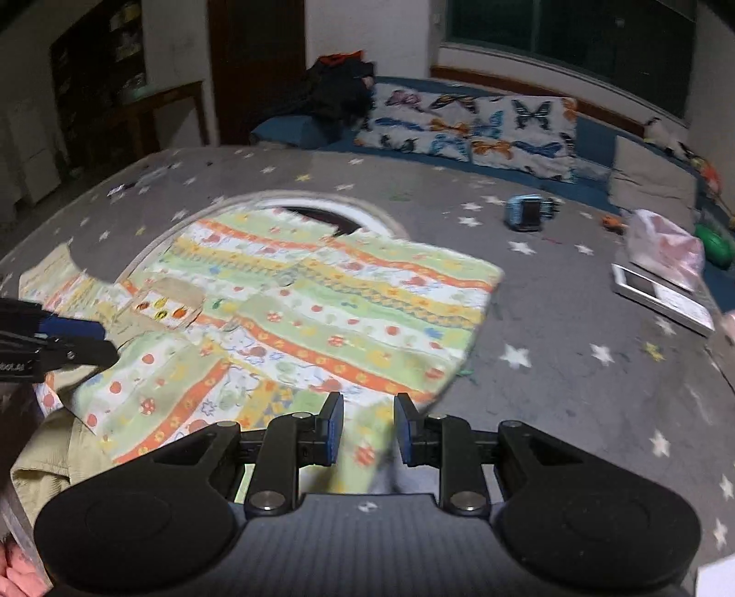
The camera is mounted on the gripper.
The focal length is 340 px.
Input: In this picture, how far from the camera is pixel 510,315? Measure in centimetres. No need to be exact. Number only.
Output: 27
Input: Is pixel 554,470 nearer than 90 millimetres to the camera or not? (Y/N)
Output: Y
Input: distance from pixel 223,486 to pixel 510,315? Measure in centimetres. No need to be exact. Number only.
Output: 26
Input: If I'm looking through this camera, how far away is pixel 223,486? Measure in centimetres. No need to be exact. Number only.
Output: 7
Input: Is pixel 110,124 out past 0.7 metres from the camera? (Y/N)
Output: Y
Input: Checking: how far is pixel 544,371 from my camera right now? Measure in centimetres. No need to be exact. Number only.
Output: 23
